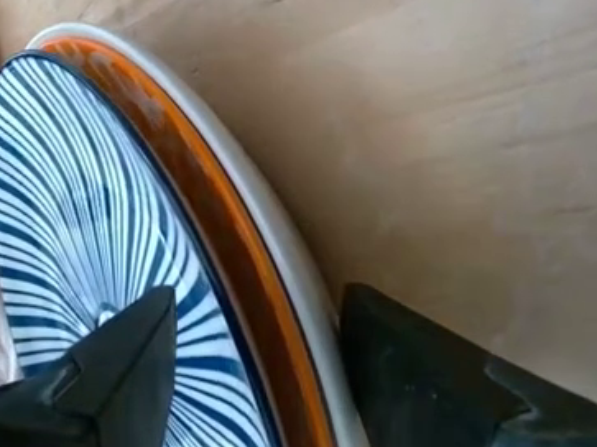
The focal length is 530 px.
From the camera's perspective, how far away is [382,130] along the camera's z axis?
0.11 m

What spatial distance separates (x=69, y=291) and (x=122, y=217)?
0.197ft

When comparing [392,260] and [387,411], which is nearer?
[387,411]

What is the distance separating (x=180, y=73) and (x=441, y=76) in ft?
0.28

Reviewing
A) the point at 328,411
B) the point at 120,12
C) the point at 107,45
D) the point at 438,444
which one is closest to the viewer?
the point at 438,444

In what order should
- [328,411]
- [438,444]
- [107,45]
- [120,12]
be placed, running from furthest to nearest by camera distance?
[120,12], [107,45], [328,411], [438,444]

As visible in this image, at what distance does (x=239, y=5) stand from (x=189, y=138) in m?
0.04

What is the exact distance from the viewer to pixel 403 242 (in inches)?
4.37

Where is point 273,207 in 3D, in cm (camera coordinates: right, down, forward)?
(-0.5, -0.3, 10.2)

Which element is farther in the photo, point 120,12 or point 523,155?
point 120,12

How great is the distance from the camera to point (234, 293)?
100 millimetres

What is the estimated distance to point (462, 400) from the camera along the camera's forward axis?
0.07 m

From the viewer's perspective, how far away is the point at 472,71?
3.61 inches

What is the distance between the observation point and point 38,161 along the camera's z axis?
165 millimetres

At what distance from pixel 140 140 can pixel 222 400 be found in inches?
2.49

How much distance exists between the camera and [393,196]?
110mm

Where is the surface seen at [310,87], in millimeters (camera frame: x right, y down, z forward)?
(2, -30, 119)

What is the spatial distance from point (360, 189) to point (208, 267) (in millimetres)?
37

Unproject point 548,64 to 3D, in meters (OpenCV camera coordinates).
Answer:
(0.036, -0.023, 0.083)

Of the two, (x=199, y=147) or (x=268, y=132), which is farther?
(x=268, y=132)

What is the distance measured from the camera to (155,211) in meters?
0.13

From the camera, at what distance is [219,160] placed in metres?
0.10
